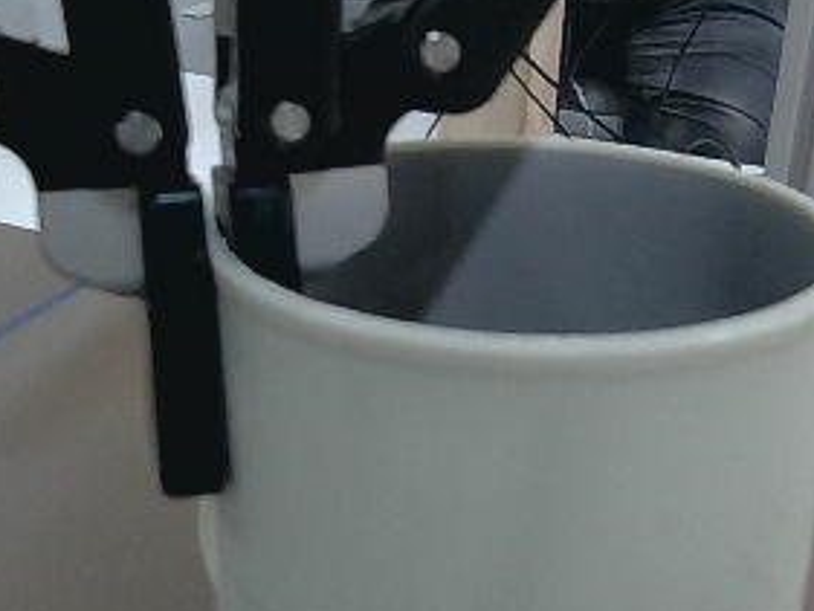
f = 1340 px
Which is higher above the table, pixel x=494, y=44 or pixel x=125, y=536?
pixel x=494, y=44
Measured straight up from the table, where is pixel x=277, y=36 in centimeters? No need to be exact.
roughly 28 cm
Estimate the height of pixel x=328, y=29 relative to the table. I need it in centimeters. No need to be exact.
roughly 28 cm
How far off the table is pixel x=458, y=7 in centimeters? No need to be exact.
roughly 29 cm
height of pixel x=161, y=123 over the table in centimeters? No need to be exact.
roughly 27 cm
